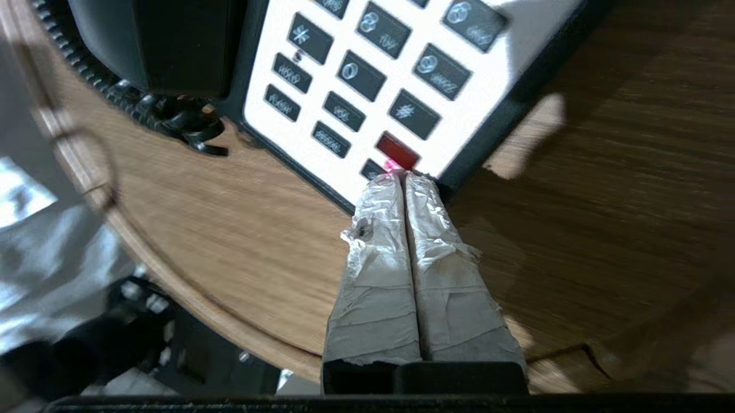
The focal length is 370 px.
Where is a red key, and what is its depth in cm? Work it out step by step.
Pixel: (397, 151)
Edge pixels: (380, 139), (414, 164)
Apparent span = √((414 − 380)² + (164 − 139)²) = 42 px
True span ≈ 1.4 cm
Distance from the camera = focal length × true span ÷ apparent span = 370 × 1.4 ÷ 42 = 12.3 cm
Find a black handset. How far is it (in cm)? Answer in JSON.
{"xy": [155, 42], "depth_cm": 11.4}
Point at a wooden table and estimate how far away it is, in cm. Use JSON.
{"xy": [573, 201], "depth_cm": 13.4}
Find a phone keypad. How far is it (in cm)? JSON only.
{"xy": [372, 86], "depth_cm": 11.1}
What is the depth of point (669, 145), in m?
0.115
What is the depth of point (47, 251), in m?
0.564
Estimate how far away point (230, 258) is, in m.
0.230
